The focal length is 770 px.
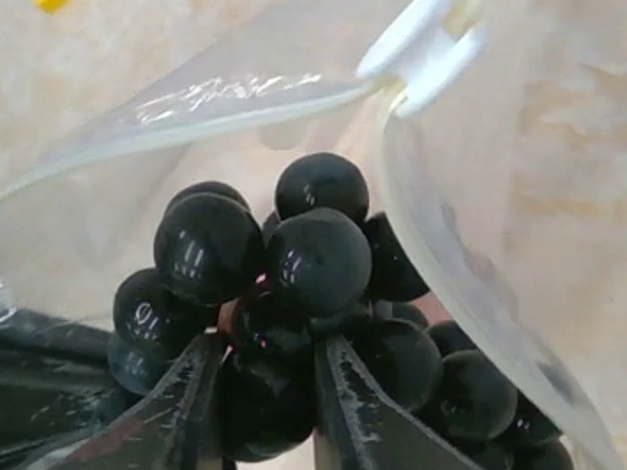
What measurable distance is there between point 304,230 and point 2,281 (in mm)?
70

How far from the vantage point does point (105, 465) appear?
0.267ft

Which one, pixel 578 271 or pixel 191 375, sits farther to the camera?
pixel 578 271

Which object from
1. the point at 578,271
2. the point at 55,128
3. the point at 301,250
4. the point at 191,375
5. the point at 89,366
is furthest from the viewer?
the point at 55,128

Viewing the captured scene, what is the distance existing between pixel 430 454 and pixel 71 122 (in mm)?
451

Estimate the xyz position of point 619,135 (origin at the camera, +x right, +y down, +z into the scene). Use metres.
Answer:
(0.125, -0.041, 0.317)

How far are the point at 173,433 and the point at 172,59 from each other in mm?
392

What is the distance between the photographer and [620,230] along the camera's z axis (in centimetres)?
31.0

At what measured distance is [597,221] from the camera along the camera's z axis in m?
0.315

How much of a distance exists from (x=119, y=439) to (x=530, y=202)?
10.63 inches

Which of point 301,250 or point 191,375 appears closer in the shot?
point 191,375

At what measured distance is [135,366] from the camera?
0.471 feet

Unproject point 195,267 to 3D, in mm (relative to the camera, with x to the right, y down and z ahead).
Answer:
(-21, 6, 136)

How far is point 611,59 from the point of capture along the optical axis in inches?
12.81

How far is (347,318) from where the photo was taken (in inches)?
5.71

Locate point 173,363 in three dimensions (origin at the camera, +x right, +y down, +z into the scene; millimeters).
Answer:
(-24, 22, 128)

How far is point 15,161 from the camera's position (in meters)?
0.516

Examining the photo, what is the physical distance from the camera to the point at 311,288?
0.139 meters

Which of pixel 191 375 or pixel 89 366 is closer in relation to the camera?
pixel 191 375

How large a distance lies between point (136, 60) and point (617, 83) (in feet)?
0.933

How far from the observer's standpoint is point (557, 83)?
0.335m

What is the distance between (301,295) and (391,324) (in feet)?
0.067

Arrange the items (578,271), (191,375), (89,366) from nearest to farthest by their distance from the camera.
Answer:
(191,375), (89,366), (578,271)
